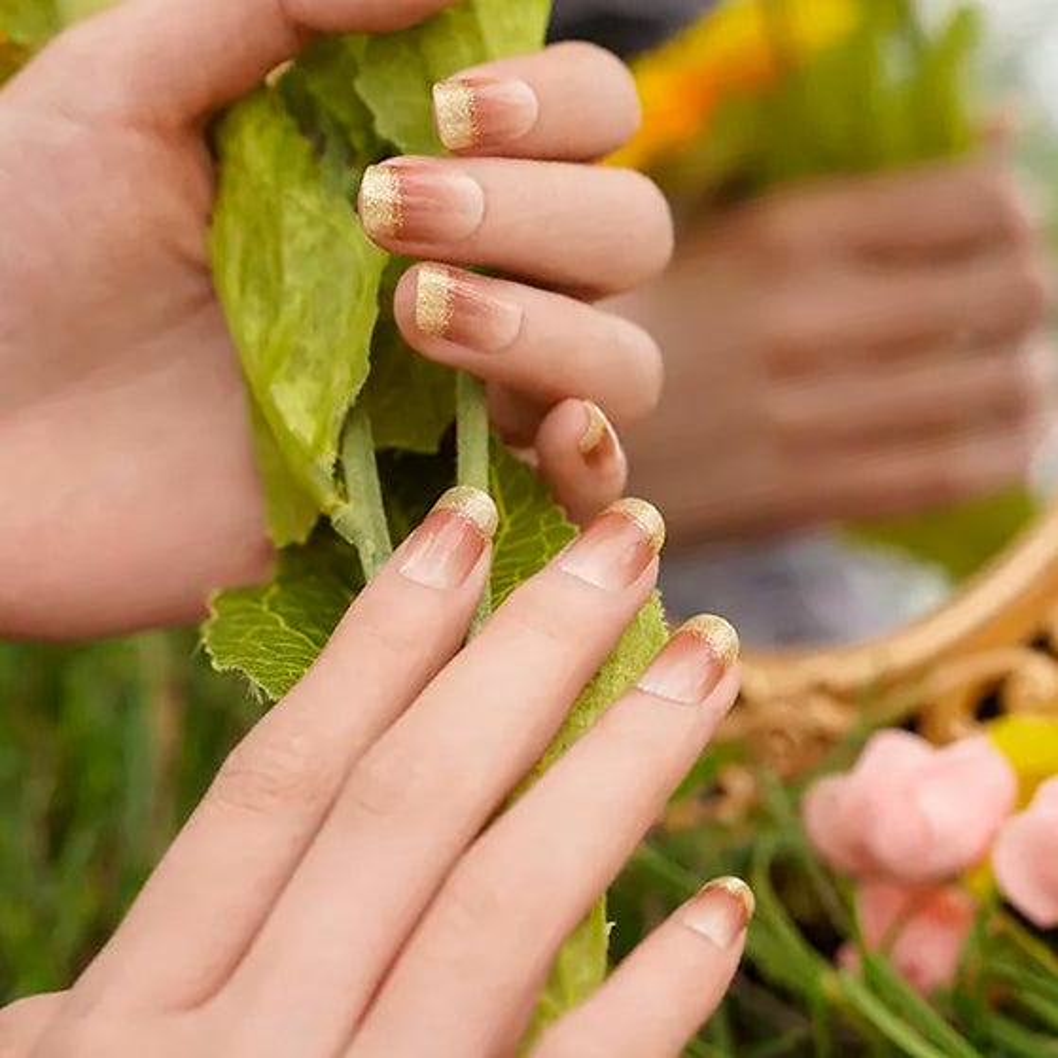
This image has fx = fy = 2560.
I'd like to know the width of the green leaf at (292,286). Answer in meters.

0.021m

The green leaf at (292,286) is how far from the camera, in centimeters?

33.7cm

